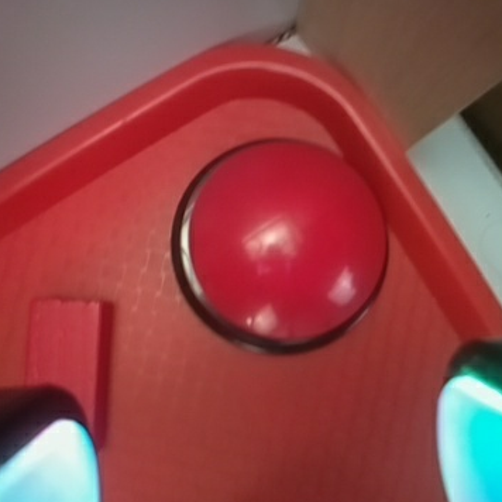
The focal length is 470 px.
Query: I need the width of the red button at 278,230.
(a) 45 mm
(b) 75 mm
(c) 16 mm
(d) 26 mm
Result: (b)
Query: Estimate the camera's range to the red button at 278,230.
(a) 244 mm
(b) 158 mm
Result: (b)
